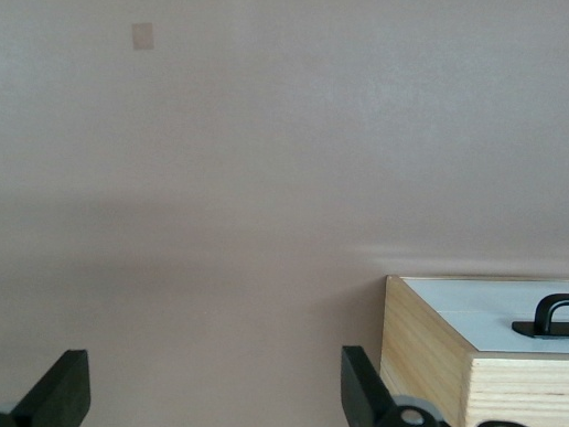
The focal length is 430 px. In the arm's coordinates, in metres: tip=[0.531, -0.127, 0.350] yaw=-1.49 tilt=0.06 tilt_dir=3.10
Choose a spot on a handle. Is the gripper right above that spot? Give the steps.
Handle: pixel (543, 316)
Going straight down, the gripper lands at: (237, 201)
Offset right in the picture ≈ 0.276 m
Offset up in the picture ≈ -0.084 m
Picture right, in the arm's axes = (cos(yaw), sin(yaw)) = (cos(-1.49), sin(-1.49)) = (0.081, -0.997)
Picture up, in the arm's axes = (-sin(yaw), cos(yaw)) = (0.997, 0.081)
Move = offset right × picture right + offset up × picture up = 0.276 × (0.081, -0.997) + (-0.084) × (0.997, 0.081) = (-0.061, -0.282) m
New position = tip + move = (0.531, -0.127) + (-0.061, -0.282) = (0.470, -0.409) m
Length of the move = √((-0.061)² + (-0.282)²) = 0.289 m
Lined up (within 0.02 m)? 0.289 ≥ 0.02, so no
